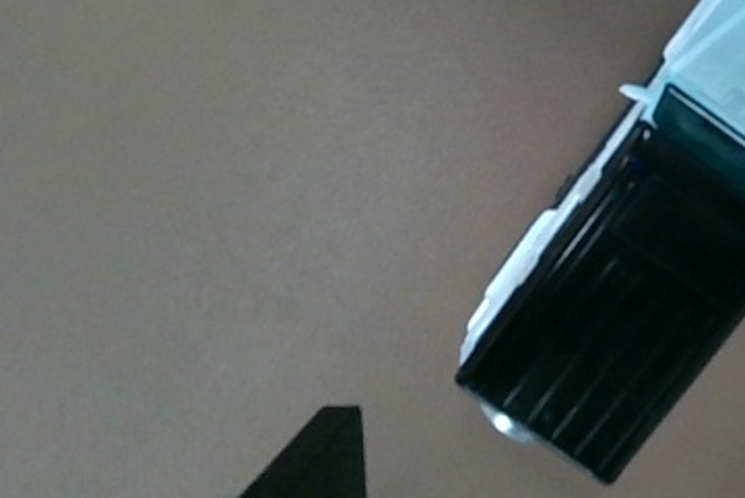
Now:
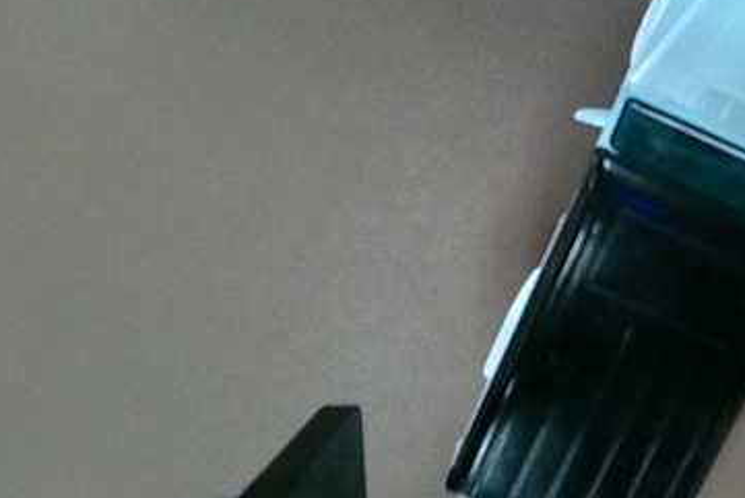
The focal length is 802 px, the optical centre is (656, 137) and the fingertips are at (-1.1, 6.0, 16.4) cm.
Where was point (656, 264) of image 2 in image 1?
[672, 223]
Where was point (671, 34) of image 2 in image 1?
[712, 36]
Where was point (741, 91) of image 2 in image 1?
out of view
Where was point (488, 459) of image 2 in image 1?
[495, 363]
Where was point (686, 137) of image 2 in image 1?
[709, 124]
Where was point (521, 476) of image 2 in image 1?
[521, 381]
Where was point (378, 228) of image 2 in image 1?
[405, 152]
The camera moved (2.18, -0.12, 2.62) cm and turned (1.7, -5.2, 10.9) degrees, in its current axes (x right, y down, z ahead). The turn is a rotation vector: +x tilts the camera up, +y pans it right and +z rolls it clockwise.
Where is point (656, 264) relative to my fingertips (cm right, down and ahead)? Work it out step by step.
Match in image 1: (672, 223)
Lens distortion: small
With the camera's turn undone = (672, 223) rotated by (-1.7, 5.2, -10.9) degrees = (763, 236)
Disparity in x = 763 - 656 = 107 px
Pixels from centre = 763 - 656 = 107 px
Depth = (focal length * move right - pixels from centre * move ahead) / disparity = (802 * 2.18 - 107 * 2.62) / 107 = (1748.36 - 280.34) / 107 = 1468.02 / 107 = 13.7 cm
Right of the camera = (x - centre x) * depth / focal length = (656 - 656) * 13.7 / 802 = 0.0 cm
Down from the camera = (y - centre y) * depth / focal length = (264 - 137) * 13.7 / 802 = 2.2 cm
Offset = (right, down, depth) - fingertips = (0.0, 2.2, 13.7) - (-1.1, 6.0, 16.4) = (1.1, -3.8, -2.7) cm
Would closing now pinch that exact spot? no
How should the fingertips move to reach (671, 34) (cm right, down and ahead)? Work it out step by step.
Match in image 1: (712, 36)
Lens distortion: small
With the camera's turn undone = (712, 36) rotated by (-1.7, 5.2, -10.9) degrees = (767, 43)
Disparity in x = 767 - 671 = 96 px
Pixels from centre = 767 - 656 = 111 px
Depth = (focal length * move right - pixels from centre * move ahead) / disparity = (802 * 2.18 - 111 * 2.62) / 96 = (1748.36 - 290.82) / 96 = 1457.54 / 96 = 15.2 cm
Right of the camera = (x - centre x) * depth / focal length = (671 - 656) * 15.2 / 802 = 0.3 cm
Down from the camera = (y - centre y) * depth / focal length = (34 - 137) * 15.2 / 802 = -2.0 cm
Offset = (right, down, depth) - fingertips = (0.3, -2.0, 15.2) - (-1.1, 6.0, 16.4) = (1.4, -8.0, -1.2) cm
Would closing now pinch that exact spot? no
